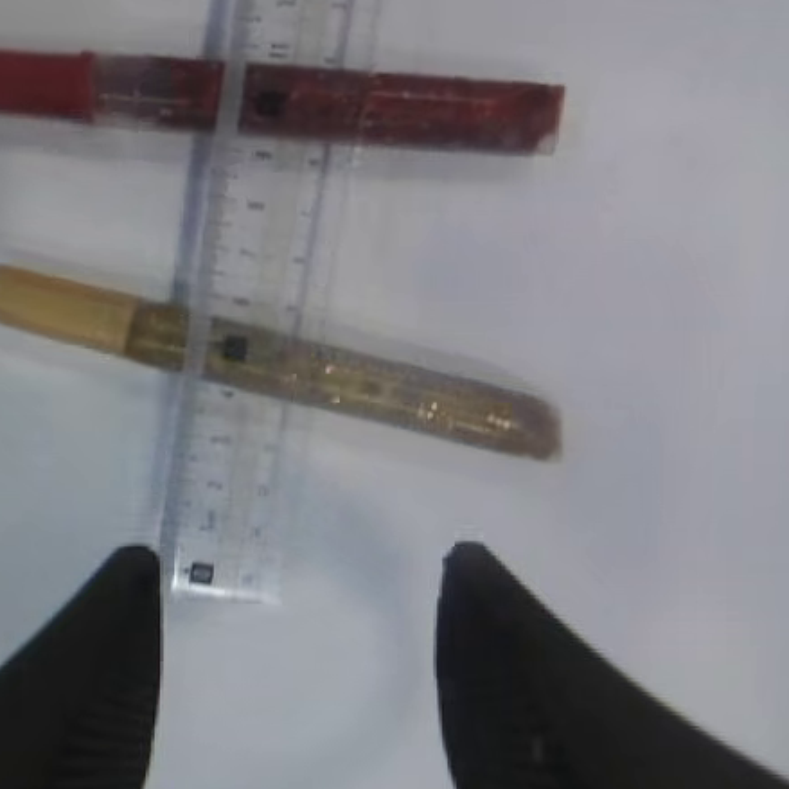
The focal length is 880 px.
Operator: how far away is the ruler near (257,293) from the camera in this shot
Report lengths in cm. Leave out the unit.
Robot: 19.9
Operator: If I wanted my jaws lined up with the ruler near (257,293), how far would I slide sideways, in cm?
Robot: left 0.9
